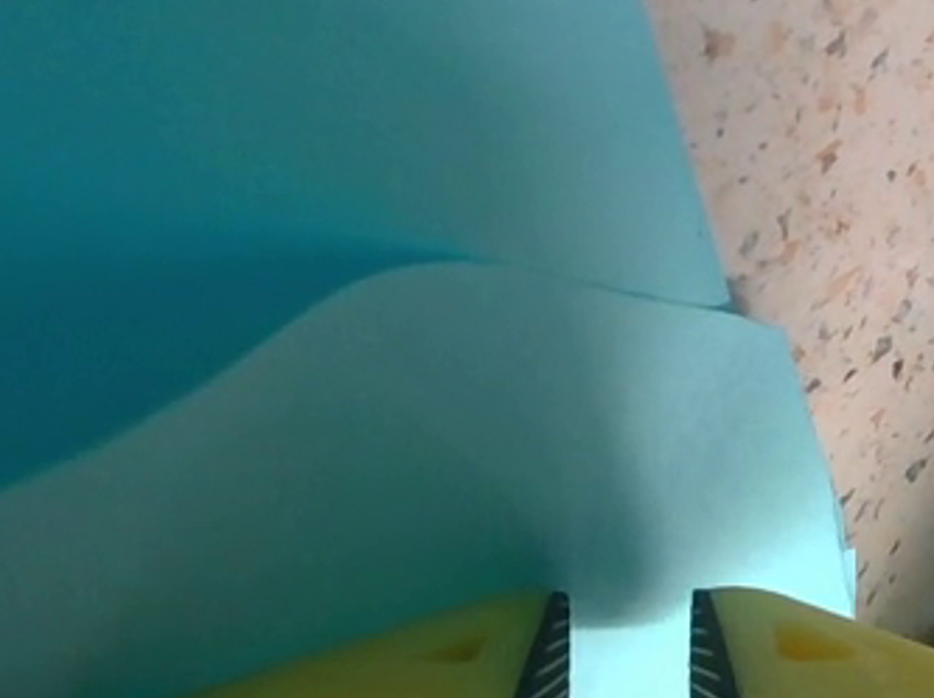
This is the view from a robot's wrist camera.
1. Gripper needs to go left or right to reach the paper at pixel (192, 96)?
Left
2. To aim the TCP right at the paper at pixel (192, 96), is that up or down in the image?
Up
3. Tell me the distance from the viewpoint to the paper at pixel (192, 96).
5.6 cm
